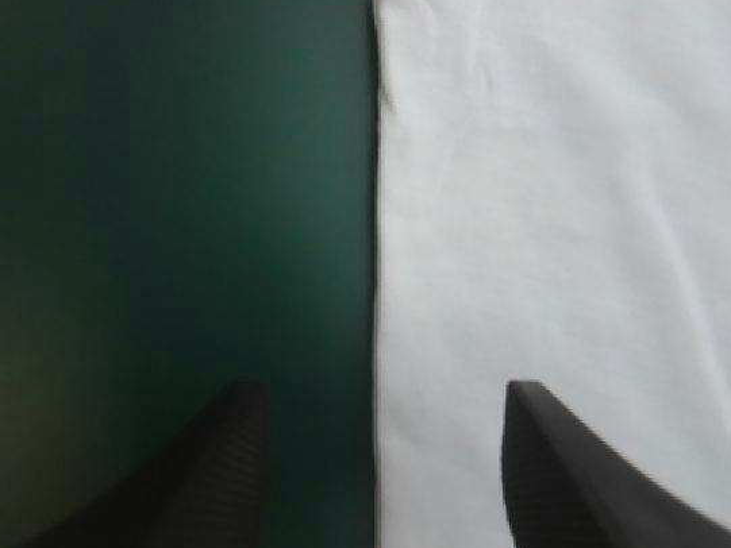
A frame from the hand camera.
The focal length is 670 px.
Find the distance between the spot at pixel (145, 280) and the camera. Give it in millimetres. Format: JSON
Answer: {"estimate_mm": 154}
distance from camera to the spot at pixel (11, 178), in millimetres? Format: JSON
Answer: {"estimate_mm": 149}
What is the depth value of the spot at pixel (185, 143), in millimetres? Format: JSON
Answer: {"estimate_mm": 153}
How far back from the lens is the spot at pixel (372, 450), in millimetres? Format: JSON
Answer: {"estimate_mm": 162}
